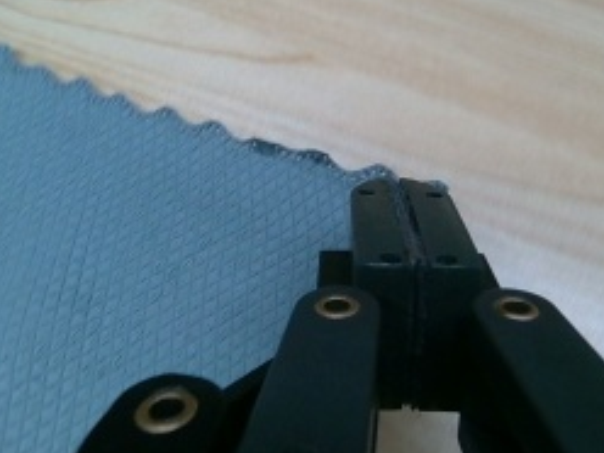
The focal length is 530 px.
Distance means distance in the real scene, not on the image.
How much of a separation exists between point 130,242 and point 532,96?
0.107 meters

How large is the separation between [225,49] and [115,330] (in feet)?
0.288

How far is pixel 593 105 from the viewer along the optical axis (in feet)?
0.441

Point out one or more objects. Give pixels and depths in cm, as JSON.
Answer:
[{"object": "cloth", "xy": [20, 217], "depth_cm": 12.2}]

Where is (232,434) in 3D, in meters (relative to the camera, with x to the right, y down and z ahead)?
(-0.008, 0.024, 0.062)

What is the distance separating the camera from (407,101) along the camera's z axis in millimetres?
139

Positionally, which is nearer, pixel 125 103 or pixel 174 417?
pixel 174 417

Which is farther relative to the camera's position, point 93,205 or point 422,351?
point 93,205

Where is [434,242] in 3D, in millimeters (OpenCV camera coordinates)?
(21, 2, 81)

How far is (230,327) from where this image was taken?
0.097m

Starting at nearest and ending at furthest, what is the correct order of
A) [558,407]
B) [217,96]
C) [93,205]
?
[558,407], [93,205], [217,96]

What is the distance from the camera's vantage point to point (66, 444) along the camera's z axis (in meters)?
0.091

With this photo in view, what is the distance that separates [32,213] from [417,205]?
0.090 metres

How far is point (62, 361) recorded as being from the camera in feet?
0.317

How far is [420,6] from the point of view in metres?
0.155

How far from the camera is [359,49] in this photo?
0.149m

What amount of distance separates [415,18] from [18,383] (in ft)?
0.437

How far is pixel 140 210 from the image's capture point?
11.2 centimetres
